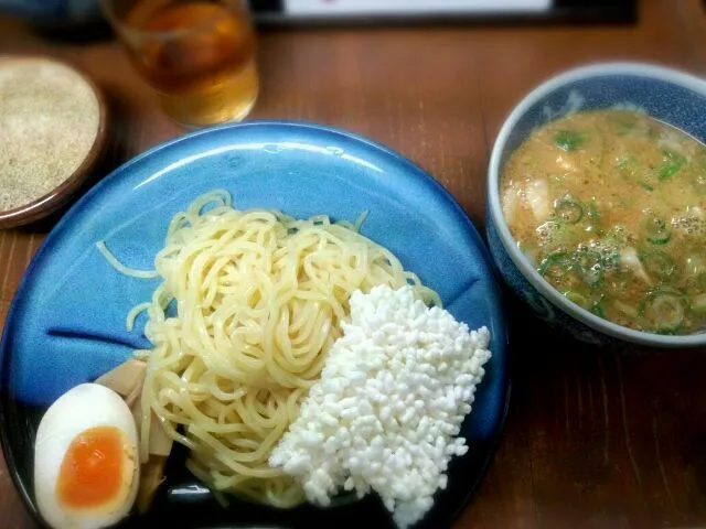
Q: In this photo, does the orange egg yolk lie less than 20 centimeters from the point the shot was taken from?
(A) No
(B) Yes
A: A
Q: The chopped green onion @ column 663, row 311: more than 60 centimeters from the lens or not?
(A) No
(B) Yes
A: A
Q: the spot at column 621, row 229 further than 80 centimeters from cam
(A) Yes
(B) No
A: B
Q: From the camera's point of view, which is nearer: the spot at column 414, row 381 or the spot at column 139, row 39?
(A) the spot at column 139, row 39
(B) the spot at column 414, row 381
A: B
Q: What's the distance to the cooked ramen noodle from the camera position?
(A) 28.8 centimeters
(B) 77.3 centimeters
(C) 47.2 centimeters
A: C
